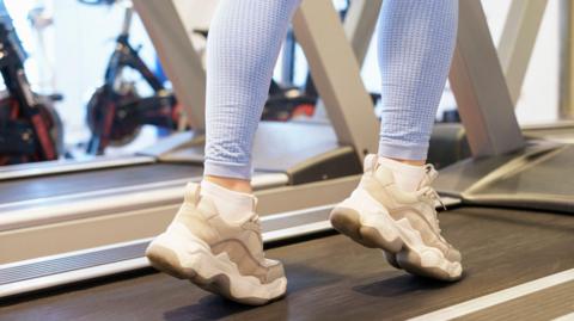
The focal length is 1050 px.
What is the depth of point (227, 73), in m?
1.790
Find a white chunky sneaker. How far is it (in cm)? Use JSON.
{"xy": [218, 253], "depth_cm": 183.2}
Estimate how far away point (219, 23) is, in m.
1.811
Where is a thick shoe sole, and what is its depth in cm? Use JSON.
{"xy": [214, 275], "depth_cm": 181.7}
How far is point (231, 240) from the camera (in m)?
1.856
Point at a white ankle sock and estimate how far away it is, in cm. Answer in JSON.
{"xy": [229, 202], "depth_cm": 182.8}
